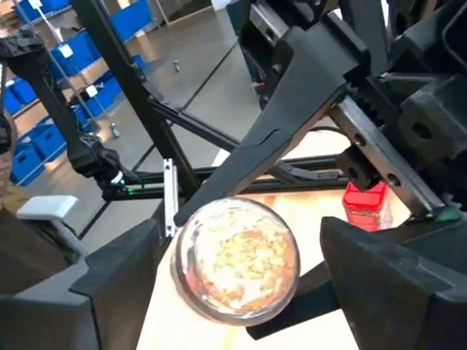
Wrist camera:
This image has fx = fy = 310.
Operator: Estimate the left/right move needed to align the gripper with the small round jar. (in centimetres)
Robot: Left by 0.4 cm.
